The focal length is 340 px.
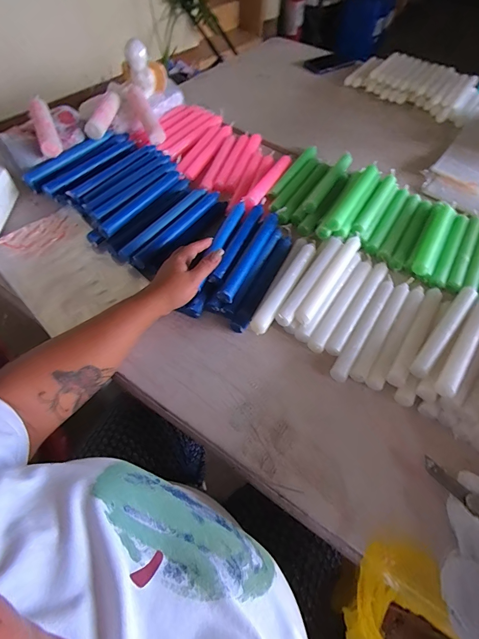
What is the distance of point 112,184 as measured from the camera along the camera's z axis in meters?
0.61

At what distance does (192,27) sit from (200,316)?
102.99 inches

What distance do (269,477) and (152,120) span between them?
709mm

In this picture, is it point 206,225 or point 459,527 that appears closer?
point 459,527

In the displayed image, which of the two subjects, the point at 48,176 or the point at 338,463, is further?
the point at 48,176

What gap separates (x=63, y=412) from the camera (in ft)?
1.29

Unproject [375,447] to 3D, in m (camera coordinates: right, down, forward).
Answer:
(0.159, 0.150, 0.395)

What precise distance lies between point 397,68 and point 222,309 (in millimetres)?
946

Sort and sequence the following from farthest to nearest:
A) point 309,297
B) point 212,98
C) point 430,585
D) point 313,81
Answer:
point 313,81 → point 212,98 → point 309,297 → point 430,585

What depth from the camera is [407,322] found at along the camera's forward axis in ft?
1.61

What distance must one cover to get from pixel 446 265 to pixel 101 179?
61.7 centimetres

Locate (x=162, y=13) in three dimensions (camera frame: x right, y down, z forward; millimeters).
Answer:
(-451, -1783, 1967)

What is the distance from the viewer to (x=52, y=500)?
0.814 feet

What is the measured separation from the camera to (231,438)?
40.6cm

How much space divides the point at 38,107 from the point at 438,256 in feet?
2.52

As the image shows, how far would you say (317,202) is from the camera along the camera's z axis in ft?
1.99

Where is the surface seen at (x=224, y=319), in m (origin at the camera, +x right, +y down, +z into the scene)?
(-0.022, 0.000, 0.492)

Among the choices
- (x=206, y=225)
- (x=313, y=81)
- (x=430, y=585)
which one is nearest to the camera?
(x=430, y=585)

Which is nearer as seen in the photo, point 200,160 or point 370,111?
point 200,160

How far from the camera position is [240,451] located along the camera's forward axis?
1.307 feet

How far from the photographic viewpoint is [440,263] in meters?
0.55

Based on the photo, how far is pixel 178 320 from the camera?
49.0 cm

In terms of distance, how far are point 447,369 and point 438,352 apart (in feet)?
0.09
